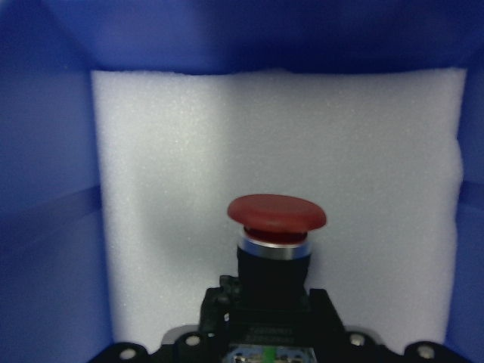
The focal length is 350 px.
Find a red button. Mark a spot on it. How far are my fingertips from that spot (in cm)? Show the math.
Where the fingertips would meet: at (271, 308), depth ≈ 16.0 cm
Red button: at (271, 217), depth ≈ 13.9 cm
Ahead = object depth − fingertip depth = 13.9 − 16.0 = -2.1 cm
Right of the fingertips ≈ -0.2 cm
Down from the fingertips ≈ -4.4 cm
Distance = √(ahead² + right² + down²) = √((-2.1)² + (-0.2)² + (-4.4)²) = 4.9 cm
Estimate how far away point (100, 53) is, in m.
0.15
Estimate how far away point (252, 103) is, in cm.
16.3
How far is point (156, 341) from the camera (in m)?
0.18
